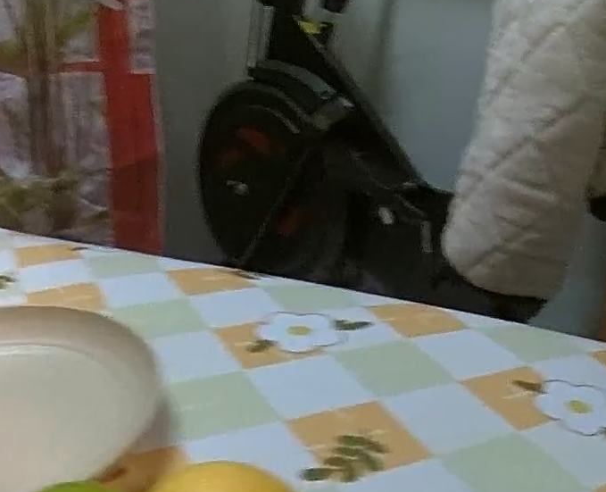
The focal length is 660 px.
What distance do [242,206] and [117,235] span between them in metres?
0.332

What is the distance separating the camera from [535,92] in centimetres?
71.8

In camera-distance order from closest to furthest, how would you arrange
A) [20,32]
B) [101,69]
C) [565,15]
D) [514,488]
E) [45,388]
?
1. [514,488]
2. [45,388]
3. [565,15]
4. [20,32]
5. [101,69]

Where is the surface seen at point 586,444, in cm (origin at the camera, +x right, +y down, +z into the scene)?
(15.4, 9.7, 32.3)

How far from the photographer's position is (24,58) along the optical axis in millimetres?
1003

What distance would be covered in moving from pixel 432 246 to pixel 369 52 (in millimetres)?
613

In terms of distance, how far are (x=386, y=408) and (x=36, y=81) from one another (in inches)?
35.91

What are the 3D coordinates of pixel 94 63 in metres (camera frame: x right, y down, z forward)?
(-0.346, -0.329, 1.091)

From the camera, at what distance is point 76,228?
45.26 inches

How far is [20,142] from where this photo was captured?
1.041 meters

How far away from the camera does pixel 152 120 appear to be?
119.7 cm

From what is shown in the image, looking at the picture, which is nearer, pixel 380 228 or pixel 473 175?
pixel 473 175

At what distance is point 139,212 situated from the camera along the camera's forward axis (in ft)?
4.034

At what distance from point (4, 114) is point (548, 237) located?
83.4 centimetres

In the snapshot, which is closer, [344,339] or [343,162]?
[344,339]

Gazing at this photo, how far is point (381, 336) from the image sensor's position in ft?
1.404

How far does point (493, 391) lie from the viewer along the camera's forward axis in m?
0.369

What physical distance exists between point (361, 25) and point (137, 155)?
0.622m

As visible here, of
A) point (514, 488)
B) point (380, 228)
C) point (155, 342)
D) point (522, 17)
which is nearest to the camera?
point (514, 488)

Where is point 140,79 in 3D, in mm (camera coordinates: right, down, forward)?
(-282, -310, 1160)

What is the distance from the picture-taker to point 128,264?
53.0 cm

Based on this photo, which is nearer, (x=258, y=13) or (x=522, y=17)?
(x=522, y=17)

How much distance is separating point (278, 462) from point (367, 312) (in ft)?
0.586
